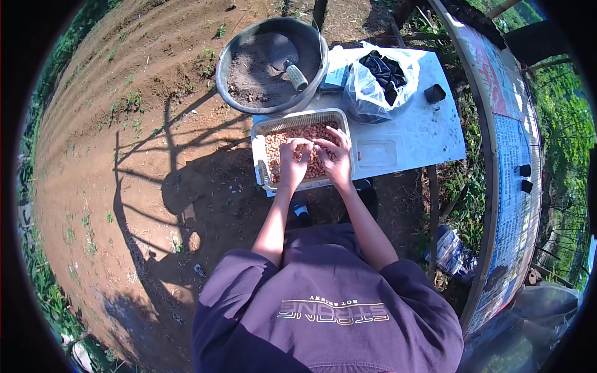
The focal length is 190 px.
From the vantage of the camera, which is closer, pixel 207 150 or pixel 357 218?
pixel 357 218

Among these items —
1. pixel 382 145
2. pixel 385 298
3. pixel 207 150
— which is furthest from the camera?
pixel 207 150

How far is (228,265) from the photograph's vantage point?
1.035 ft

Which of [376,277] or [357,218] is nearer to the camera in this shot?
[376,277]

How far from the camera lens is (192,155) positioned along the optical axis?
1.108 metres

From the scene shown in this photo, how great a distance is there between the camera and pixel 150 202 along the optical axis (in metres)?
1.083

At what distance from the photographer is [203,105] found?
3.946 feet

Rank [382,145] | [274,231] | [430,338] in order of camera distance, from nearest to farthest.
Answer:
[430,338]
[274,231]
[382,145]

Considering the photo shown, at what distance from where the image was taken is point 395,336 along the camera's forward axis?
6.87 inches

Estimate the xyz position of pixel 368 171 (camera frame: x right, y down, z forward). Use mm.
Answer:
(196, -64, 615)

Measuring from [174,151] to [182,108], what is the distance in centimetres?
39.3

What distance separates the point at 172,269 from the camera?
3.855ft

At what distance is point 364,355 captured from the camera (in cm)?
15.3

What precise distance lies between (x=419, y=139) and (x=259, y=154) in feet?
1.817

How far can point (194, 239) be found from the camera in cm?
112.8

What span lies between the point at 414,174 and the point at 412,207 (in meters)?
0.244

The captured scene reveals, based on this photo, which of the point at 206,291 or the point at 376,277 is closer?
the point at 206,291

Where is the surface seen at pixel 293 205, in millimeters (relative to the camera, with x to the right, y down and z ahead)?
(-108, 98, 1288)

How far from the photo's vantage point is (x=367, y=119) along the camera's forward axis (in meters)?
0.510

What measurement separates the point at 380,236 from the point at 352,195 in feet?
0.382

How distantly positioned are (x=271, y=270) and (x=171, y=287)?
1540 mm

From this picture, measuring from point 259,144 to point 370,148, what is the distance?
0.358 metres

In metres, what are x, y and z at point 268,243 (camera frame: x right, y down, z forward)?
(-0.091, 0.116, 0.406)
